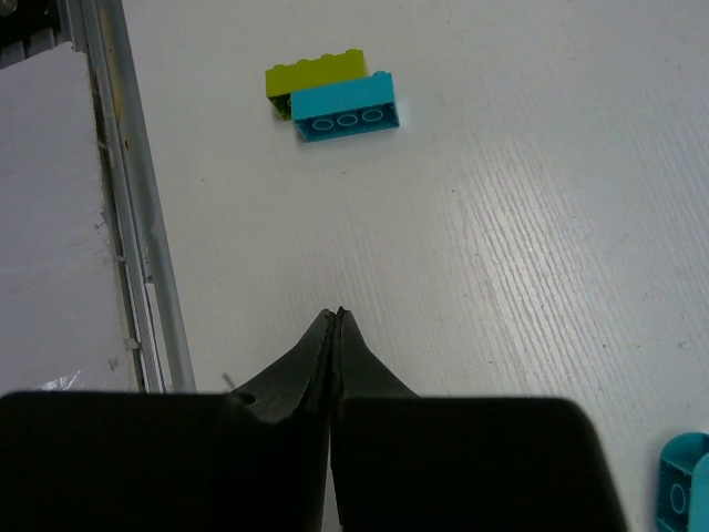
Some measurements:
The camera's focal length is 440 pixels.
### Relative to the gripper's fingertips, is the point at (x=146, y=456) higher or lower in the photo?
lower

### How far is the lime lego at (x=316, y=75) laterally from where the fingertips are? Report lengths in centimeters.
left: 1.9 cm

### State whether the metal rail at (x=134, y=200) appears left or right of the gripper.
left

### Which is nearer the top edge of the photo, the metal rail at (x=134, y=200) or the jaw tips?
the metal rail at (x=134, y=200)

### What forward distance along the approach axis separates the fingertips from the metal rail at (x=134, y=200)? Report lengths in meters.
0.159 m

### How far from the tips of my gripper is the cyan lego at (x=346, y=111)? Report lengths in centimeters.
16.4 cm

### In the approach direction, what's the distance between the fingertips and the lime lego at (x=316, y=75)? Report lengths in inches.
7.1 in

